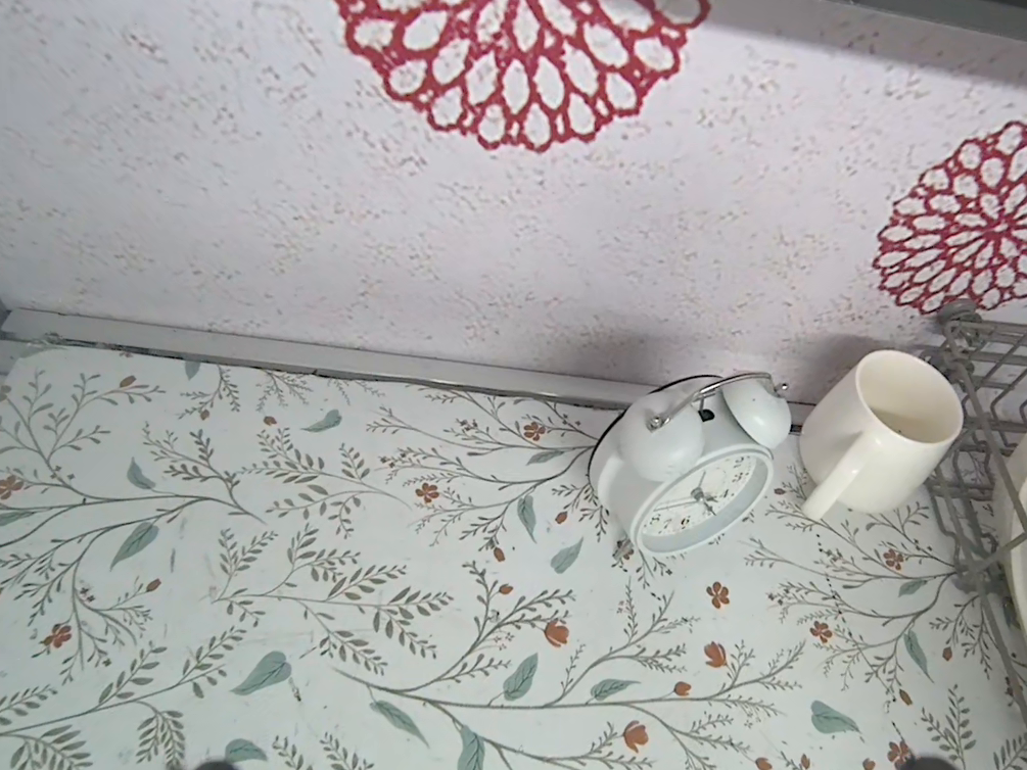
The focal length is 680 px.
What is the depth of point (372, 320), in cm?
52.4
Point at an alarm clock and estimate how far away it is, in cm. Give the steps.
Position in the image: (683, 461)
Edges: (614, 516), (785, 387)
Span in pixels = sqrt((785 - 614)^2 + (516 - 387)^2) = 214 px
True span: about 12.2 cm
Depth = focal length * true span / span in pixels = 680 * 12.2 / 214 = 38.8 cm
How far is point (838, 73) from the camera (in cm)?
37.9
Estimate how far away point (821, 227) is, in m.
0.46
